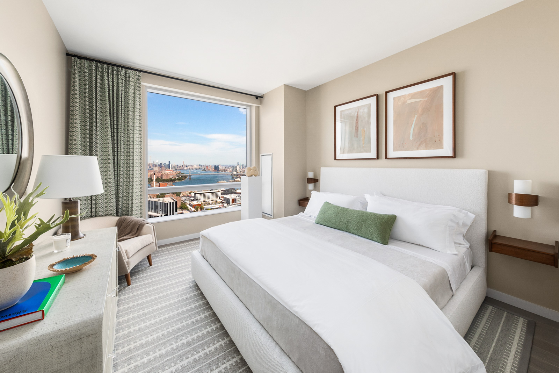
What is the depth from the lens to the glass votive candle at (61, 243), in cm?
148.8
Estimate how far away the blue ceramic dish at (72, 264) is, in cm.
125.6
